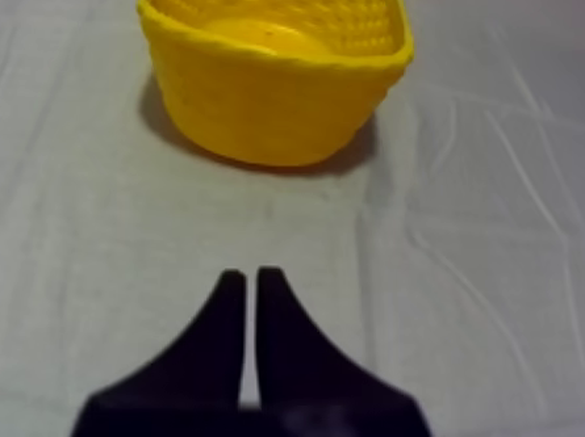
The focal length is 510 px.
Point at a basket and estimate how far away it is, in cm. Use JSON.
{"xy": [262, 103], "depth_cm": 30.0}
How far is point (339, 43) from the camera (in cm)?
45.8
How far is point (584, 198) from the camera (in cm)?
42.1
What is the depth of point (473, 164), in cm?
41.3
